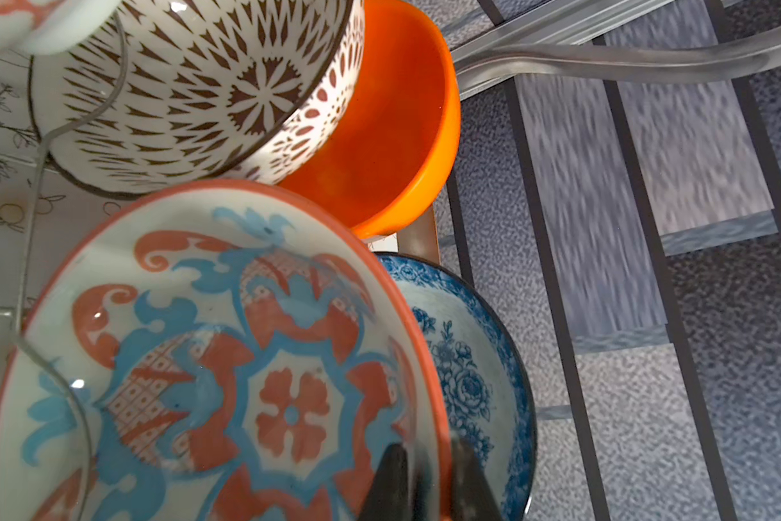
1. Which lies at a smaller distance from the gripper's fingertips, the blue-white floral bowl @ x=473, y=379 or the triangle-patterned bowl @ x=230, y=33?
the blue-white floral bowl
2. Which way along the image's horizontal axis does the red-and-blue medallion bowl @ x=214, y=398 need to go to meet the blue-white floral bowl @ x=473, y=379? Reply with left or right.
right
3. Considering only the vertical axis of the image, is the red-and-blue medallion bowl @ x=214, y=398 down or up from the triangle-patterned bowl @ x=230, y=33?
down
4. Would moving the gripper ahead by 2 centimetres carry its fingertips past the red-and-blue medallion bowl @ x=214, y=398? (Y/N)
N
